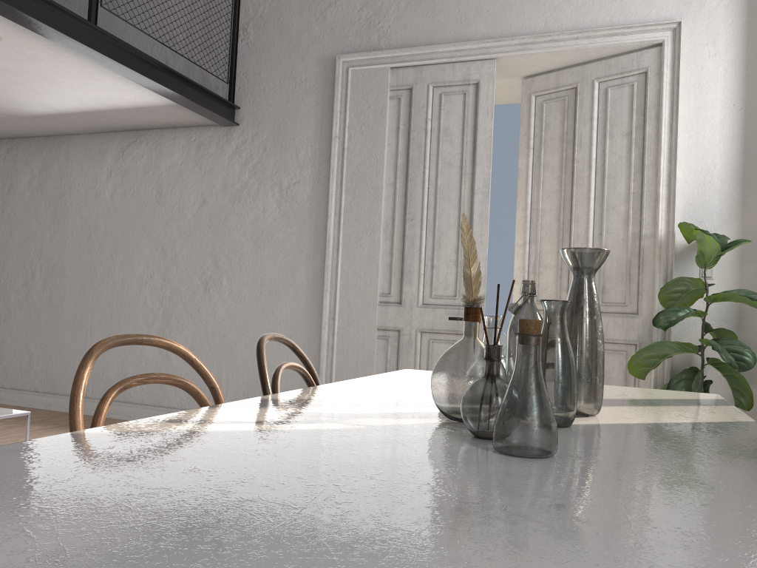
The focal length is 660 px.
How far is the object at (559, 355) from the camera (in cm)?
134.9
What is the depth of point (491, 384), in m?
1.114
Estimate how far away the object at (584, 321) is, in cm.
153.5
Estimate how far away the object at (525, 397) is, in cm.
104.5
